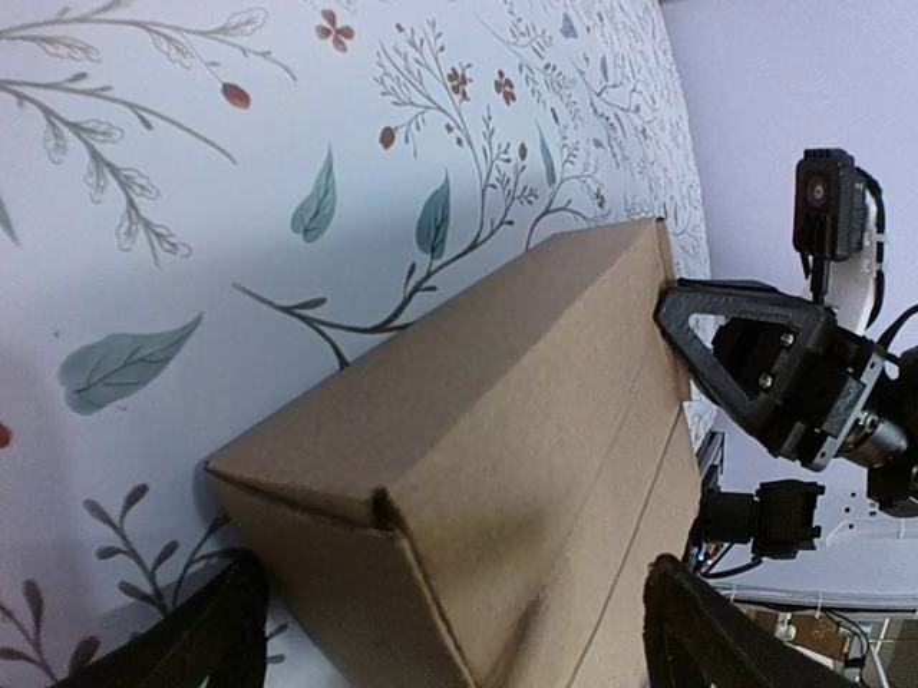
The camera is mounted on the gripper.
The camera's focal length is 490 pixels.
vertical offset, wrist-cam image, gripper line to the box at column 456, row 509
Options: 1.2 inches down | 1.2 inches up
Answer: 1.2 inches up
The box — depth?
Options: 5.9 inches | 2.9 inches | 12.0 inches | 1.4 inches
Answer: 2.9 inches
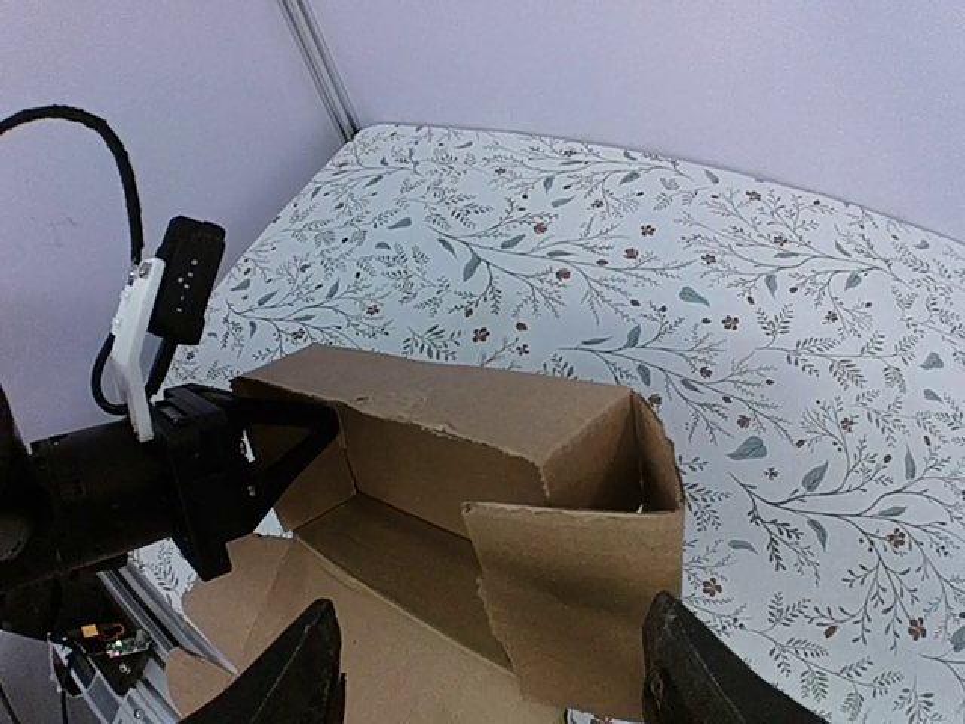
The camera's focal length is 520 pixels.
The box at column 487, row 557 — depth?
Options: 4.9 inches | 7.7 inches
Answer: 4.9 inches
